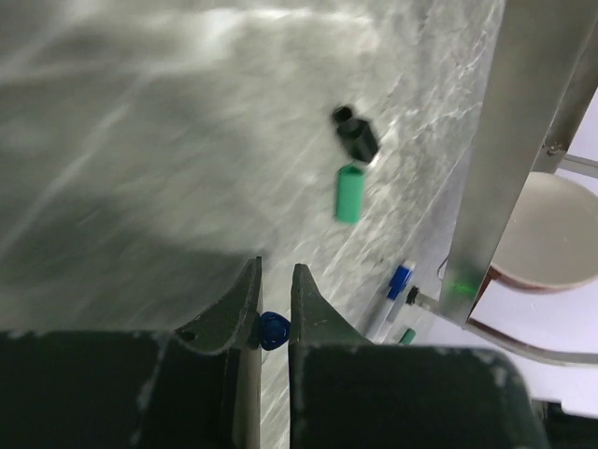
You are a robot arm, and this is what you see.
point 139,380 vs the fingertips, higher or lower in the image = Lower.
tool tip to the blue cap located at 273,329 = 3cm.
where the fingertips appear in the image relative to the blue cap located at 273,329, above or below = Above.
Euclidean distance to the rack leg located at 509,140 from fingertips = 13cm.
